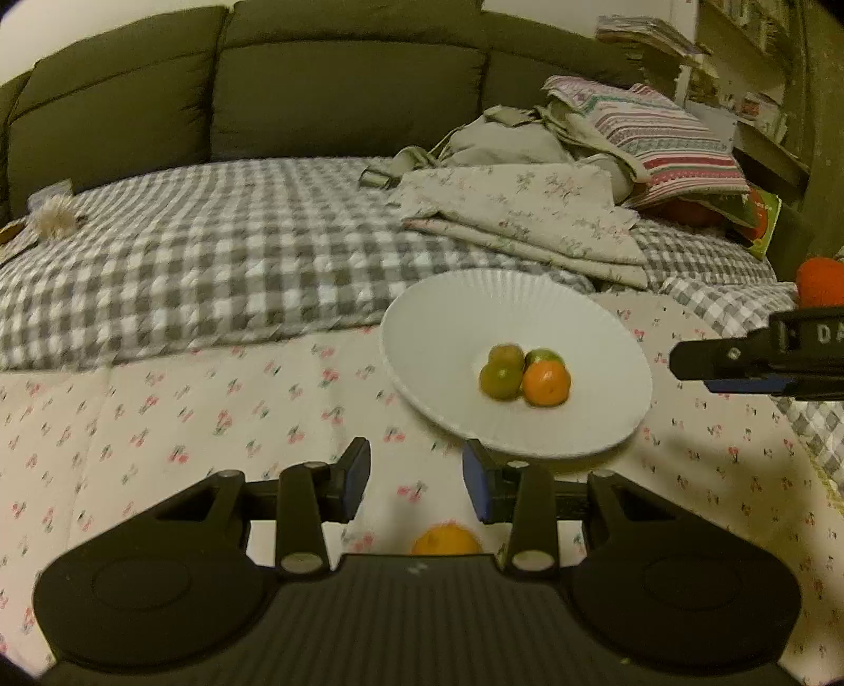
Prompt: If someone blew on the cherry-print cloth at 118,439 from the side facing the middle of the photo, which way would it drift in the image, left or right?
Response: Left.

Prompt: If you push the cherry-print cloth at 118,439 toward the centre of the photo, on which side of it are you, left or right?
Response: Left.

